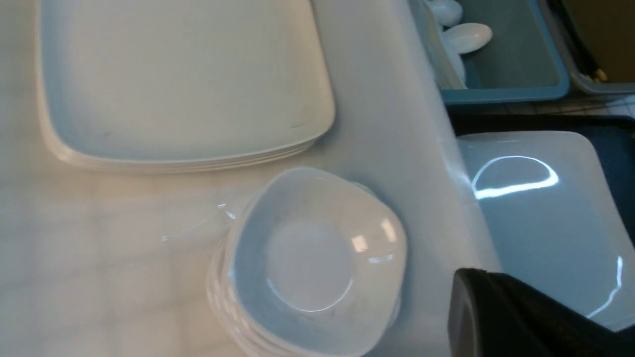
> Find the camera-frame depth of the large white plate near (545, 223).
~20.1 inches
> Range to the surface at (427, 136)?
~12.8 inches
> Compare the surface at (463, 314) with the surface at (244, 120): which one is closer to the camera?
the surface at (463, 314)
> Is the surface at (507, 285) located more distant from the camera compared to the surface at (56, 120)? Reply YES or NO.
NO
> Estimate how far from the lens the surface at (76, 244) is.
~13.6 inches
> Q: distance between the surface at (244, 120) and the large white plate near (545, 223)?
~14.1 inches
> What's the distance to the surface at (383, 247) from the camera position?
~13.5 inches
